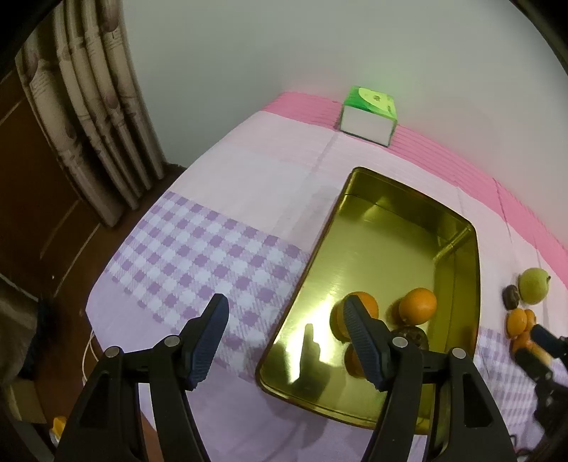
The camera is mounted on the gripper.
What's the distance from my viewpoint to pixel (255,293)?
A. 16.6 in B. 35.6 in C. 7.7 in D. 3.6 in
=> C
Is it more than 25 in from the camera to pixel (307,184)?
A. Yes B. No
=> B
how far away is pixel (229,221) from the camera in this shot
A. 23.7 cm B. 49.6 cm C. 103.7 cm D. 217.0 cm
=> A
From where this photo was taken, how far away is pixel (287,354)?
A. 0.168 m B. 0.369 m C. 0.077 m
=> A
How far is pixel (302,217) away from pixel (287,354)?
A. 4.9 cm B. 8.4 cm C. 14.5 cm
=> C
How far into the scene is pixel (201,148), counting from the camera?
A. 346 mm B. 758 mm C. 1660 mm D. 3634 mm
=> B
